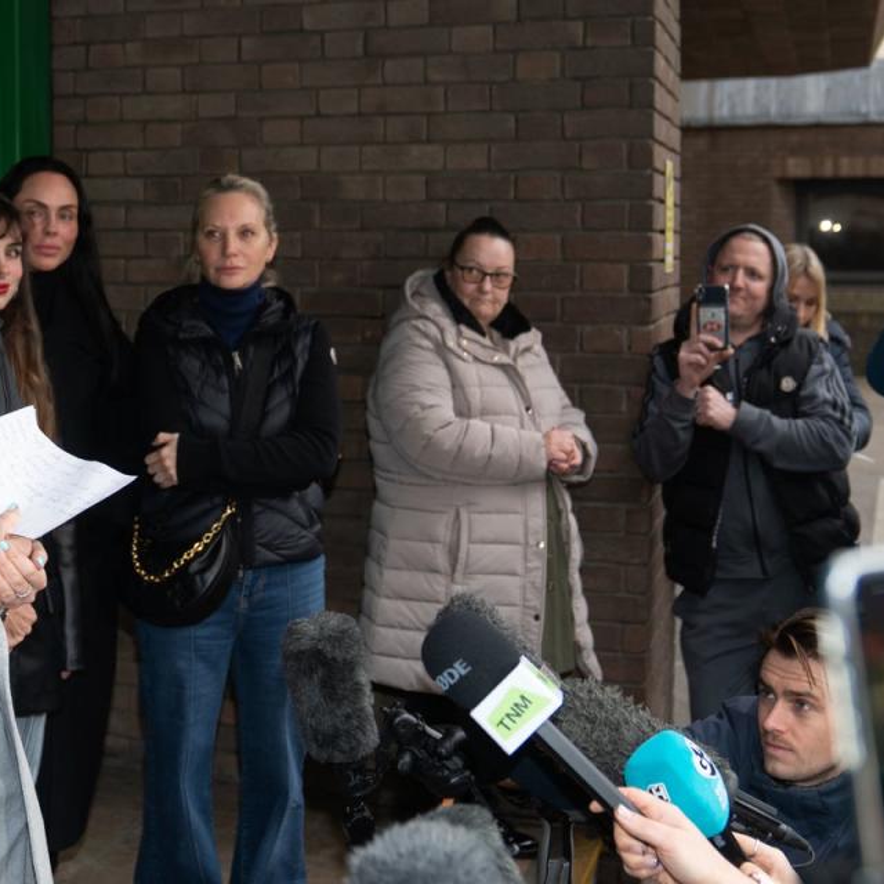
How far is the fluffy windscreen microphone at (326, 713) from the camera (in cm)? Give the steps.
Edge pixels: (317, 613), (355, 846)
Physical size across the view ≈ 34.6 cm
Size in pixels = √((355 - 317)² + (846 - 613)²) = 236 px
Focal length ≈ 1390 px
Depth = focal length · physical size / size in pixels = 1390 · 34.6 / 236 = 203.8 cm
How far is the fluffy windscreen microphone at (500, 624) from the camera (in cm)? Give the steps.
Edge pixels: (434, 618), (559, 672)
Physical size across the view ≈ 19.0 cm
Size in pixels = √((559 - 434)² + (672 - 618)²) = 136 px
Depth = focal length · physical size / size in pixels = 1390 · 19.0 / 136 = 194.2 cm
